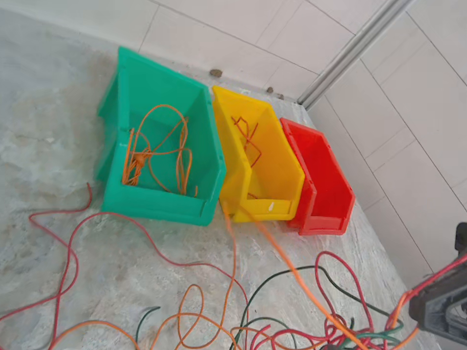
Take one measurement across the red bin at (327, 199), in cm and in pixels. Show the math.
Actual span ≈ 18.1 cm
Edges: (315, 130), (322, 233)
Apparent span = √((322 − 315)² + (233 − 130)²) = 103 px
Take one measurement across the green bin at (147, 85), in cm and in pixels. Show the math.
Actual span ≈ 18.0 cm
Edges: (152, 218), (171, 70)
Apparent span = √((171 − 152)² + (218 − 70)²) = 149 px
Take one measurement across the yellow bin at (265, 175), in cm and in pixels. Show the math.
Actual span ≈ 18.3 cm
Edges: (255, 99), (264, 220)
Apparent span = √((264 − 255)² + (220 − 99)²) = 121 px
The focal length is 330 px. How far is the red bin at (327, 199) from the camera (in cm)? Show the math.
Distance from the camera = focal length × actual span ÷ apparent span = 330 × 18.1 ÷ 103 = 58.0 cm
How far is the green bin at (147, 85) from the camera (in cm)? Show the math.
Distance from the camera = focal length × actual span ÷ apparent span = 330 × 18.0 ÷ 149 = 39.9 cm
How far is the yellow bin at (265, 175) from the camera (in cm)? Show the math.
Distance from the camera = focal length × actual span ÷ apparent span = 330 × 18.3 ÷ 121 = 49.9 cm
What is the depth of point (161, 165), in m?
0.417
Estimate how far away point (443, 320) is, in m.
0.170
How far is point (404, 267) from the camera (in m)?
0.724
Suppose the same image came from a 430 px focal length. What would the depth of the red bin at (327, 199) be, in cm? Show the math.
Distance from the camera = focal length × actual span ÷ apparent span = 430 × 18.1 ÷ 103 = 75.6 cm
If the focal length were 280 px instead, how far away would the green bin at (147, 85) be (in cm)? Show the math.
Distance from the camera = focal length × actual span ÷ apparent span = 280 × 18.0 ÷ 149 = 33.8 cm
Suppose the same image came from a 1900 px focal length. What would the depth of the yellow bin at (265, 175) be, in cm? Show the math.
Distance from the camera = focal length × actual span ÷ apparent span = 1900 × 18.3 ÷ 121 = 287.4 cm
